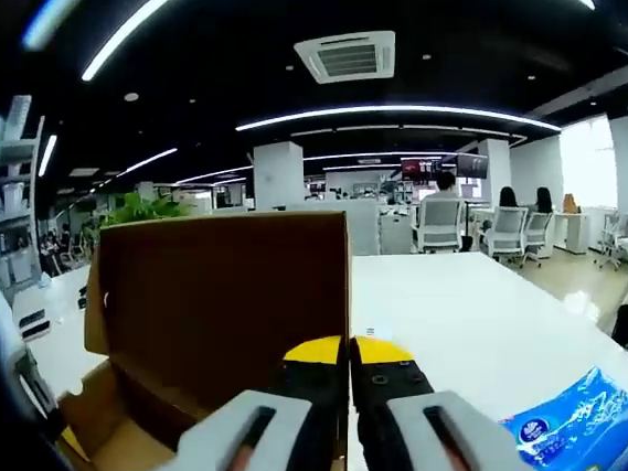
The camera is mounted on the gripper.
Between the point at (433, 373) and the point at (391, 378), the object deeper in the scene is the point at (433, 373).
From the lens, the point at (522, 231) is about 178 cm away.
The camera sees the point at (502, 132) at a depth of 352 cm.
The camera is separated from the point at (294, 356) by 9 cm.
